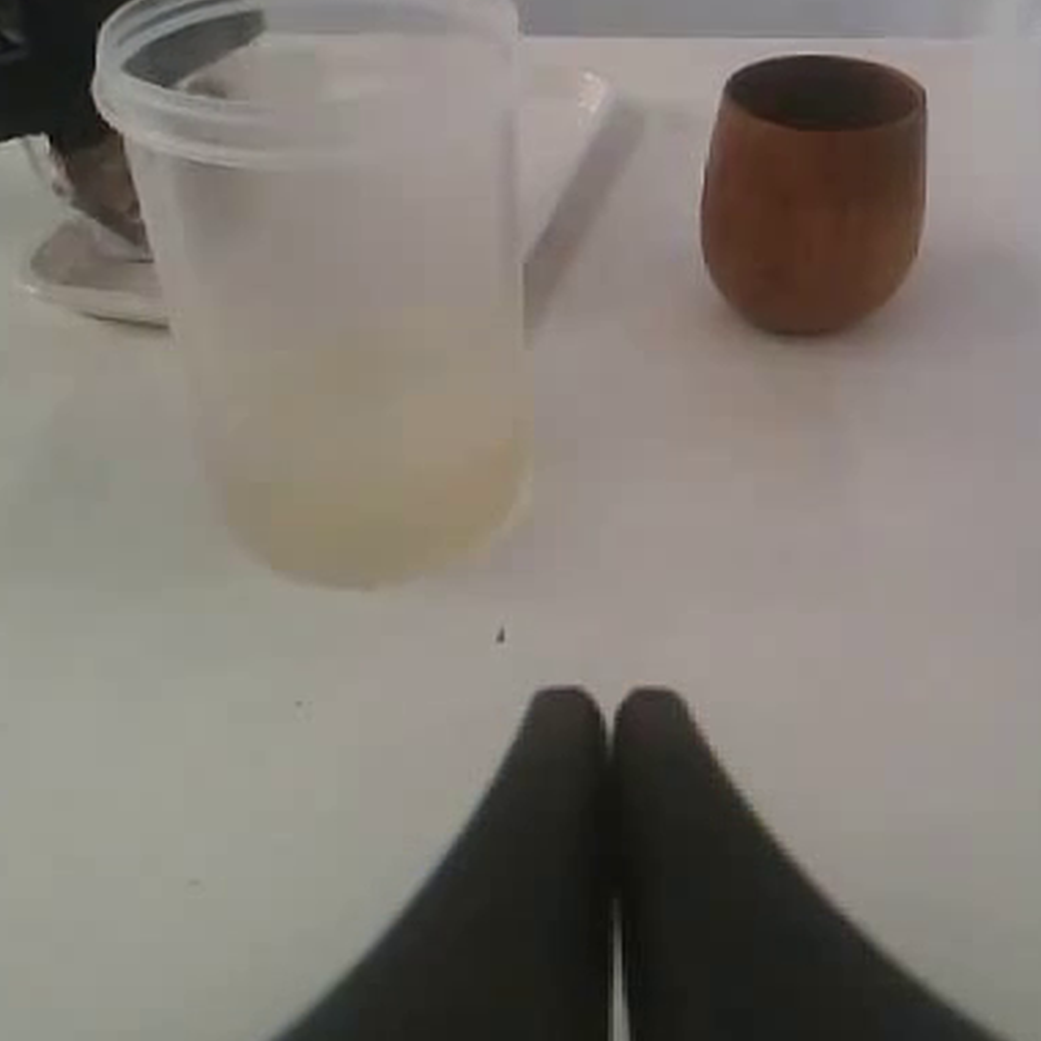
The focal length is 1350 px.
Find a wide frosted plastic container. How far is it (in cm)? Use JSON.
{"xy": [319, 116], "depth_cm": 27.9}
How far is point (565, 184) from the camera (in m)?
0.563
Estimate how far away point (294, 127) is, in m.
0.279
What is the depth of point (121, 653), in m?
0.351
